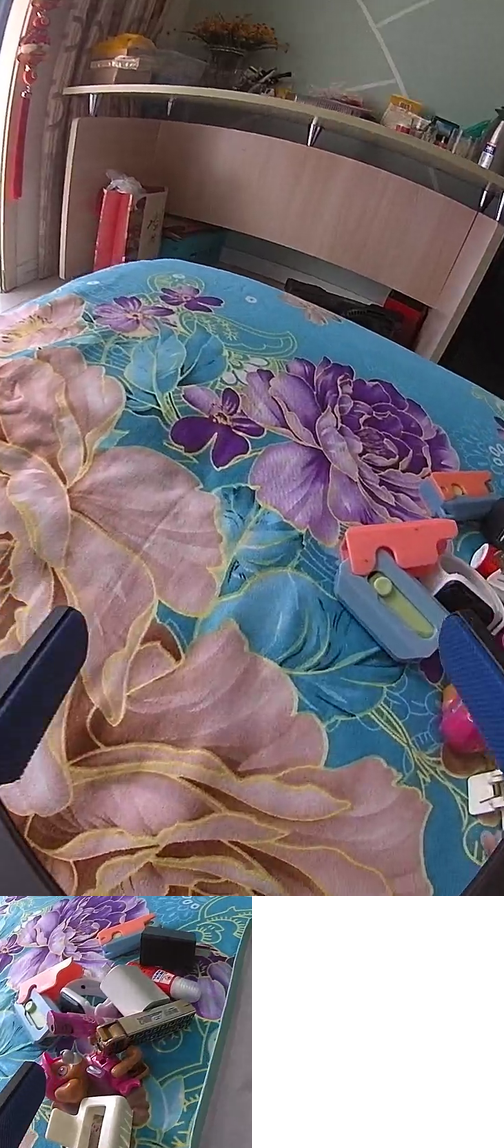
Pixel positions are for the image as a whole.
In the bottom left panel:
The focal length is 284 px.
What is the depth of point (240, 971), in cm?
24.0
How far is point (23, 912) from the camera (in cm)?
42.8
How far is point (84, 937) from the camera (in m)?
0.343
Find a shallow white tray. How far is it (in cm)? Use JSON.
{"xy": [219, 1052], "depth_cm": 18.9}
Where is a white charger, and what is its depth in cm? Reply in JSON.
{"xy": [132, 990], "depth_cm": 21.3}
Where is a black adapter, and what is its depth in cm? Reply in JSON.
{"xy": [167, 946], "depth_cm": 25.5}
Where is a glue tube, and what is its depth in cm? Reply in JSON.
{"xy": [172, 983], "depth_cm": 24.6}
